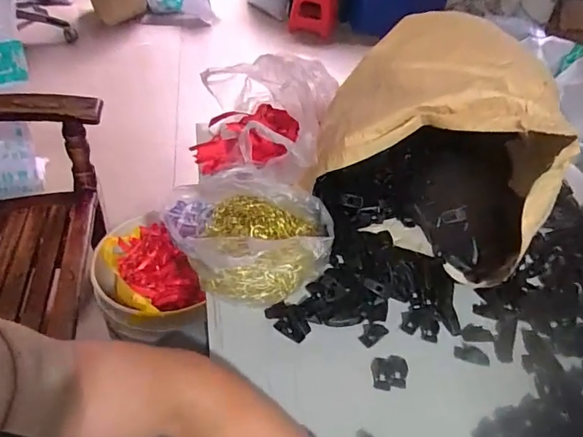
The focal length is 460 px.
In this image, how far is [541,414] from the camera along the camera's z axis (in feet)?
1.79

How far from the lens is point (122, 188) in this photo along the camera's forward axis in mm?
2096

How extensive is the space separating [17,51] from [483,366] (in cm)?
149.2

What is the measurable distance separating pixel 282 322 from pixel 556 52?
162.5 centimetres

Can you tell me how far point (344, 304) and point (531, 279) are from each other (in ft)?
1.02

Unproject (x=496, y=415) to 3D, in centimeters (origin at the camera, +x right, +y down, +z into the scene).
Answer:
(24.1, 23.2, 54.1)

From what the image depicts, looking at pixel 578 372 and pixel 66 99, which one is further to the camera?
pixel 66 99

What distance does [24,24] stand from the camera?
238.7cm

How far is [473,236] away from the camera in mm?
690

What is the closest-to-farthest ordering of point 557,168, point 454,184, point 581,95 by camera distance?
point 557,168
point 454,184
point 581,95

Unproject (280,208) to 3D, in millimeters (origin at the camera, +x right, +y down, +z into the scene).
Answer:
(-16, -14, 664)

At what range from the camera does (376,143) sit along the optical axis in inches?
24.94

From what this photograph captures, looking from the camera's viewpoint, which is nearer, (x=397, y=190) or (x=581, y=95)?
(x=397, y=190)

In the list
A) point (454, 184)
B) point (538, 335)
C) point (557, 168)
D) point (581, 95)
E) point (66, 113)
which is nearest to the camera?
point (557, 168)

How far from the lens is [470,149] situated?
2.315ft

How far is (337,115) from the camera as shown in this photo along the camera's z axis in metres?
0.75

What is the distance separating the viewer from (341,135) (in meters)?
0.67

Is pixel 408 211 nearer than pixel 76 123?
Yes

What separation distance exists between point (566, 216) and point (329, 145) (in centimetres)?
49.0

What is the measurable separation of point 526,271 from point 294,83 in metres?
0.48

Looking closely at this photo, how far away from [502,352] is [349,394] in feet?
0.74

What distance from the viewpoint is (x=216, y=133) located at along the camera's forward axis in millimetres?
940

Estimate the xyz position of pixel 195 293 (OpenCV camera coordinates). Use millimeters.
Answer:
(-183, 143, 880)
